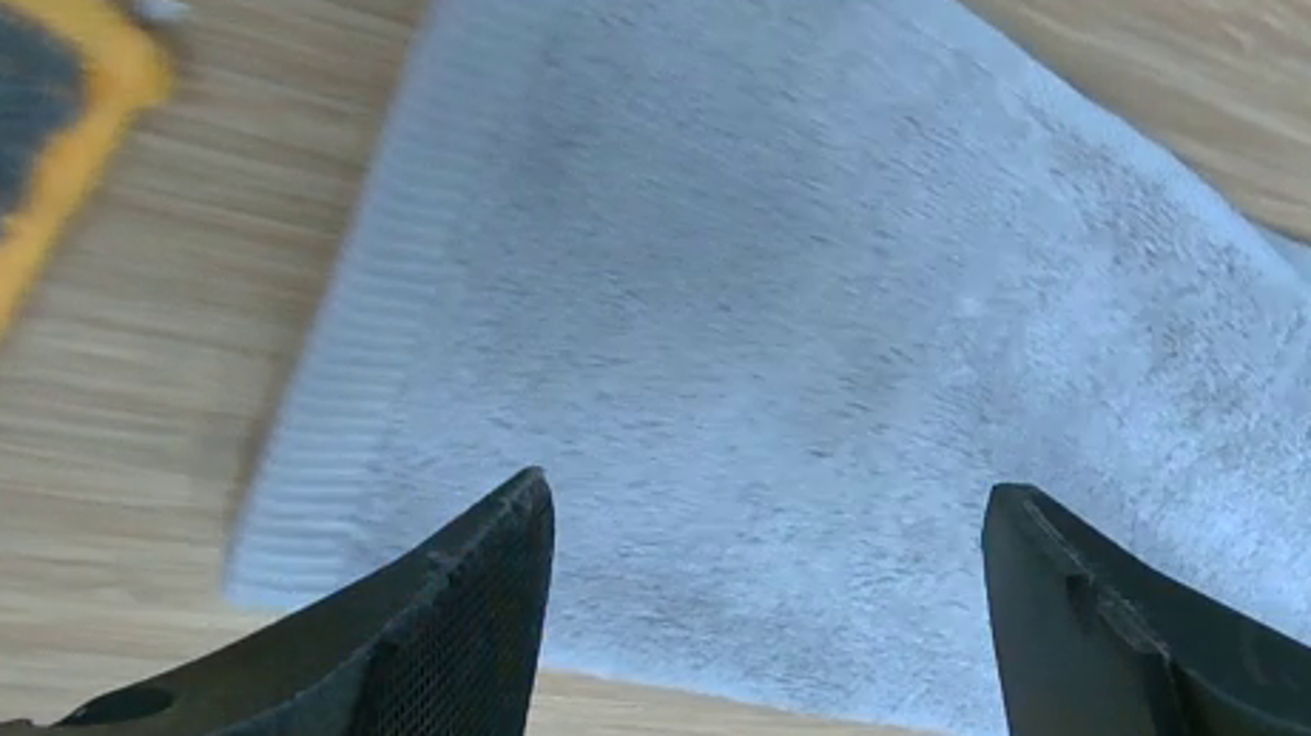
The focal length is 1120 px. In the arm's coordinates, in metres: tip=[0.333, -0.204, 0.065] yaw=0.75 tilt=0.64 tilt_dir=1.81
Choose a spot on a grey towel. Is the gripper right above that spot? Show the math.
Grey towel: pixel (737, 240)
Spot straight below the gripper: (679, 386)
Offset right in the picture ≈ 0.010 m
Offset up in the picture ≈ 0.026 m
Picture right, in the arm's axes = (cos(yaw), sin(yaw)) = (cos(0.75), sin(0.75)) = (0.732, 0.682)
Picture up, in the arm's axes = (-sin(yaw), cos(yaw)) = (-0.682, 0.732)
Move = offset right × picture right + offset up × picture up = 0.010 × (0.732, 0.682) + 0.026 × (-0.682, 0.732) = (-0.010, 0.026) m
Target = tip + move = (0.333, -0.204) + (-0.010, 0.026) = (0.323, -0.178) m
Length of the move = √((-0.010)² + 0.026²) = 0.028 m
Lined up (within 0.02 m)? 0.028 ≥ 0.02, so no
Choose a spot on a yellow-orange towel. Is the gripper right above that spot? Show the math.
Yellow-orange towel: pixel (24, 75)
Spot straight below the gripper: (679, 386)
Offset right in the picture ≈ -0.088 m
Offset up in the picture ≈ 0.056 m
Picture right, in the arm's axes = (cos(yaw), sin(yaw)) = (cos(0.75), sin(0.75)) = (0.732, 0.682)
Picture up, in the arm's axes = (-sin(yaw), cos(yaw)) = (-0.682, 0.732)
Move = offset right × picture right + offset up × picture up = -0.088 × (0.732, 0.682) + 0.056 × (-0.682, 0.732) = (-0.103, -0.019) m
Target = tip + move = (0.333, -0.204) + (-0.103, -0.019) = (0.230, -0.223) m
Length of the move = √((-0.103)² + (-0.019)²) = 0.105 m
Lined up (within 0.02 m)? 0.105 ≥ 0.02, so no
